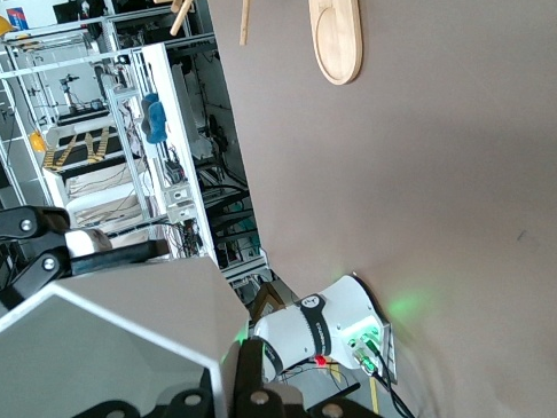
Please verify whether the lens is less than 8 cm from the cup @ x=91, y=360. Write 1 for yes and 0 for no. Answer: 0
